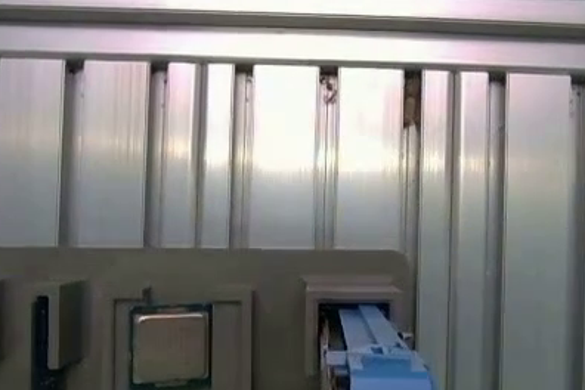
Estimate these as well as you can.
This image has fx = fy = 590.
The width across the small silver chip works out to 3.3 cm.
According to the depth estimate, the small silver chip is 25.5 cm from the camera.
